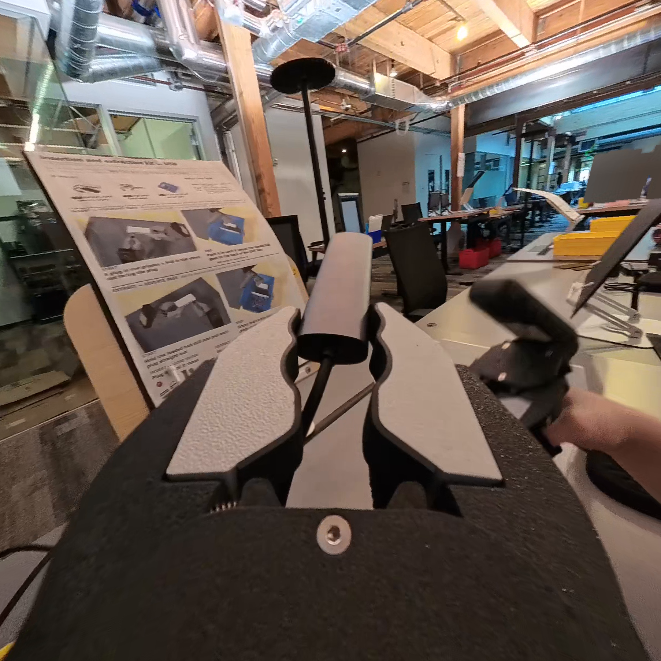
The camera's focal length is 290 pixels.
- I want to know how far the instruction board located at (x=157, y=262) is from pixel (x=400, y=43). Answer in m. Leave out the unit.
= 5.481
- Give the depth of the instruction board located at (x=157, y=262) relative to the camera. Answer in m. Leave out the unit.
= 0.414
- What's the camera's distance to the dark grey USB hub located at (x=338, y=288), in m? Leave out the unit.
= 0.133
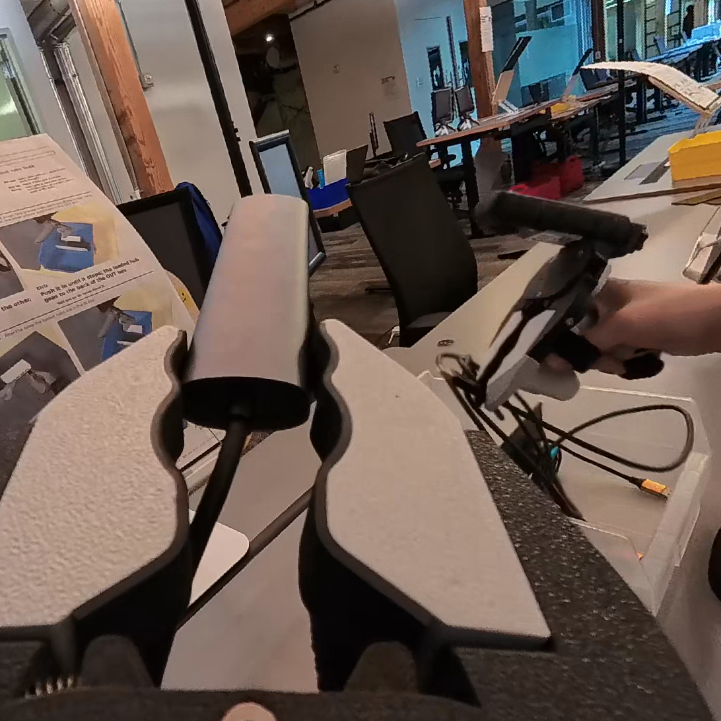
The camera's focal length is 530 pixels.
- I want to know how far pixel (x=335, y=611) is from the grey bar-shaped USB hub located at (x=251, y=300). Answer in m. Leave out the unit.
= 0.077
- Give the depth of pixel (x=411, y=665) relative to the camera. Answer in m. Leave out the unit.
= 0.061
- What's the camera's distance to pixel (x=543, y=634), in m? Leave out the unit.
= 0.068
